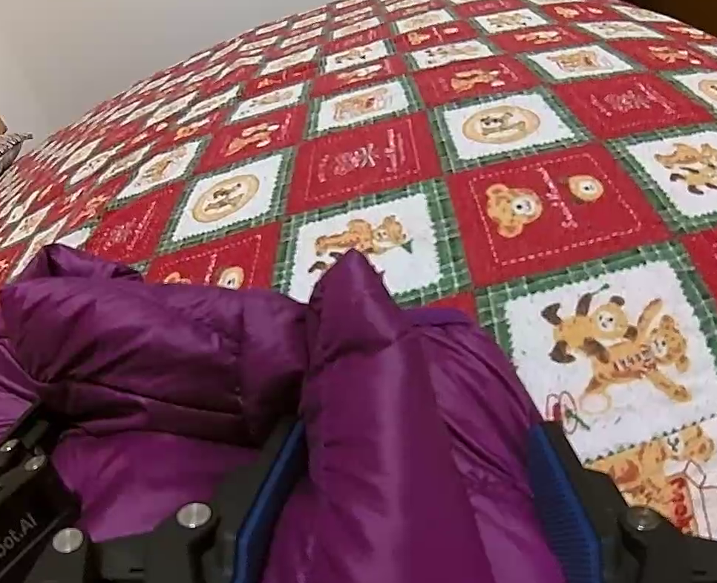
Relative to the camera, is point x=196, y=117 nearer than point x=532, y=226? nope
is point x=173, y=313 closer than 0.2 meters to the camera yep
Length of the straight line joining point x=500, y=116 and point x=196, y=117? Tell me briefly. About 0.370 meters apart.
Report the point-to-point distance between point x=532, y=226 and point x=173, y=313. Tell me briefly. Estimated: 0.156 meters.
How much further from the camera does point x=453, y=152 appear to be than point x=312, y=520? Tell me briefly. Estimated 0.182 meters.
Next, the distance between point x=137, y=509 and point x=453, y=152. Tell me briefly. Estimated: 0.242 meters.
What's the depth to point x=137, y=509? Tell me briefly. Looks like 0.100 meters.
